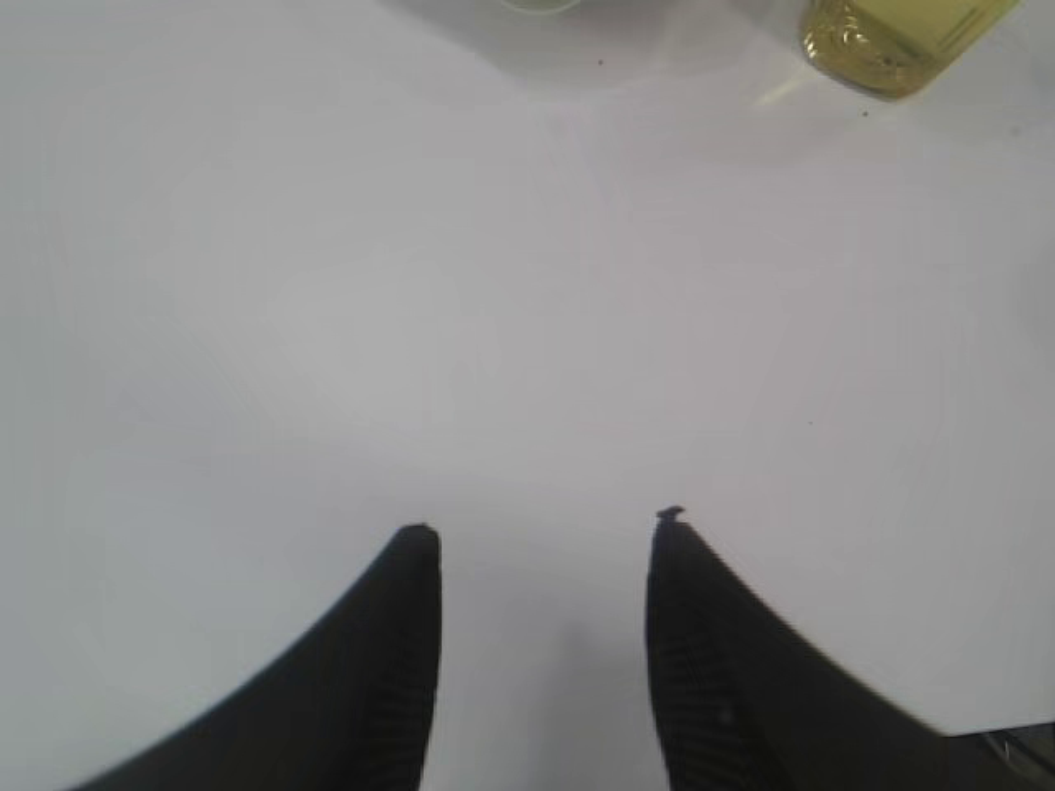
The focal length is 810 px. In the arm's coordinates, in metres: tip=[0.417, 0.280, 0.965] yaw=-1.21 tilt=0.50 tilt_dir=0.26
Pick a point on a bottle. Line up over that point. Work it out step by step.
Bottle: at (887, 48)
Where the gripper would land: (508, 513)
Error right in the picture ≈ 0.151 m
Error up in the picture ≈ 0.189 m
Picture right, in the arm's axes = (cos(yaw), sin(yaw)) = (cos(-1.21), sin(-1.21)) = (0.353, -0.936)
Picture up, in the arm's axes = (-sin(yaw), cos(yaw)) = (0.936, 0.353)
Move = error right × picture right + error up × picture up = 0.151 × (0.353, -0.936) + 0.189 × (0.936, 0.353) = (0.230, -0.075) m
New position = tip + move = (0.417, 0.280) + (0.230, -0.075) = (0.647, 0.205) m
Distance to move = √(0.230² + (-0.075)²) = 0.242 m
Lined up already (within 0.02 m)? 0.242 ≥ 0.02, so no
